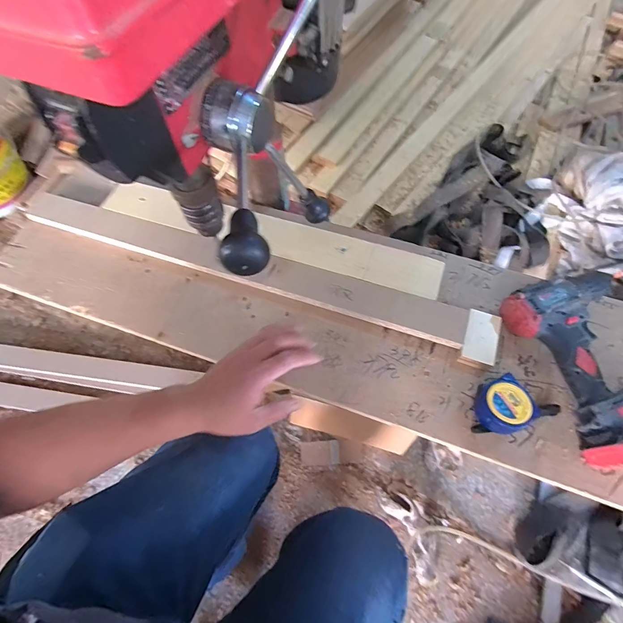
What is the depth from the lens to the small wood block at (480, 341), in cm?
48.2
